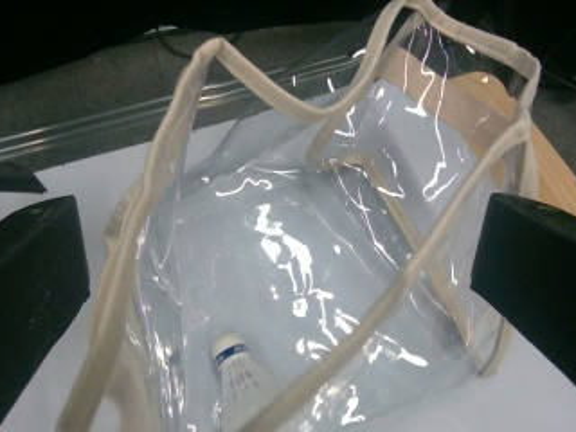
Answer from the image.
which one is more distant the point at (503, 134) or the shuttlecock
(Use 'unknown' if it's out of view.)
The shuttlecock.
